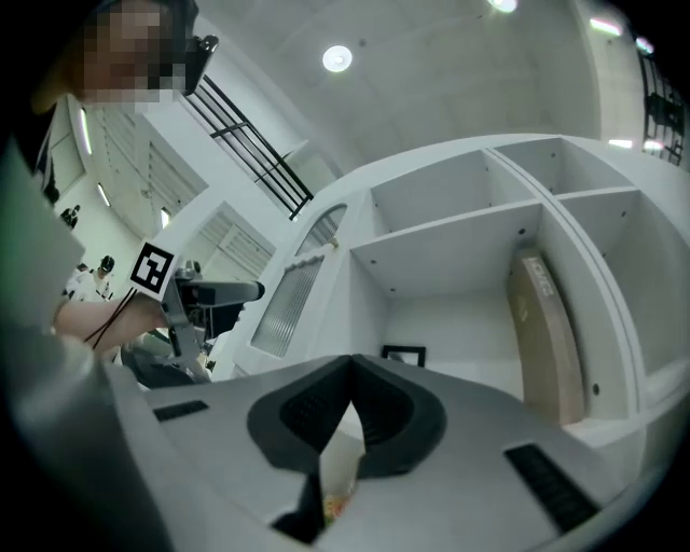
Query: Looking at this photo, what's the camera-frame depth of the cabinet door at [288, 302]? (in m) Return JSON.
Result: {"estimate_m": 0.376}
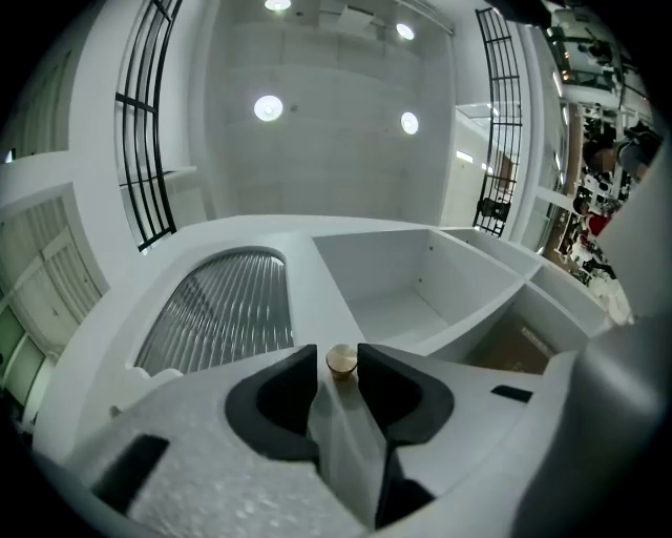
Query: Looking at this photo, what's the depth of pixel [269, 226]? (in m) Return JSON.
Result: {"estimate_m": 1.331}
